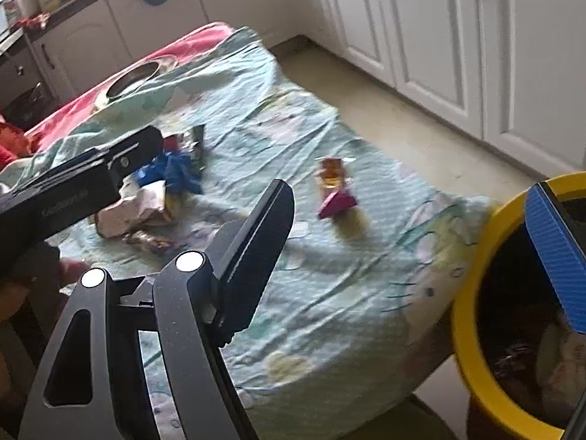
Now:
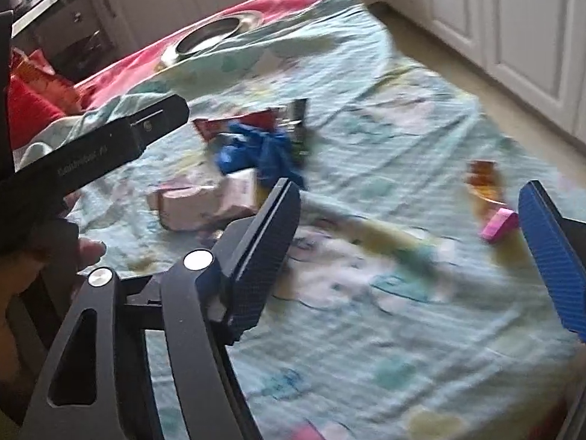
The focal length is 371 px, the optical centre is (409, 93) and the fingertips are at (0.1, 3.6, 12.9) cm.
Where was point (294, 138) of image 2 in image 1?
[193, 156]
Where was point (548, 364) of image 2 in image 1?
[376, 316]
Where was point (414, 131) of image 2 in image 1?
[284, 142]
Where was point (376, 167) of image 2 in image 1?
[254, 172]
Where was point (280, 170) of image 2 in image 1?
[182, 179]
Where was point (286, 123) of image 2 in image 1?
[188, 144]
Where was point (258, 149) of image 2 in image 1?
[163, 165]
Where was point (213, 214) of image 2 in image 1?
[133, 219]
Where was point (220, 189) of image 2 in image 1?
[138, 199]
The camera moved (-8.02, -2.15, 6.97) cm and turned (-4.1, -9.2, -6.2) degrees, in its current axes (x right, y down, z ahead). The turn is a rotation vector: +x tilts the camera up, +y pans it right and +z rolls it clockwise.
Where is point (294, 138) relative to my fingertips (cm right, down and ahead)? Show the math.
Same point in image 1: (193, 156)
Lens distortion: too large to triangulate
Depth ≈ 32.8 cm
Right of the camera ≈ -10.6 cm
Down from the camera ≈ 4.2 cm
From the fingertips = (right, down, depth) − fingertips = (-10.6, 4.2, 32.8) − (0.1, 3.6, 12.9) = (-10.7, 0.6, 19.9) cm
Would the fingertips close on that exact spot? no
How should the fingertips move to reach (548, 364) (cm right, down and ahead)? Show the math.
Same point in image 1: (376, 316)
Lens distortion: too large to triangulate
Depth ≈ 15.8 cm
Right of the camera ≈ 7.9 cm
Down from the camera ≈ 15.5 cm
From the fingertips = (right, down, depth) − fingertips = (7.9, 15.5, 15.8) − (0.1, 3.6, 12.9) = (7.8, 11.9, 2.9) cm
Would the fingertips close on that exact spot? no
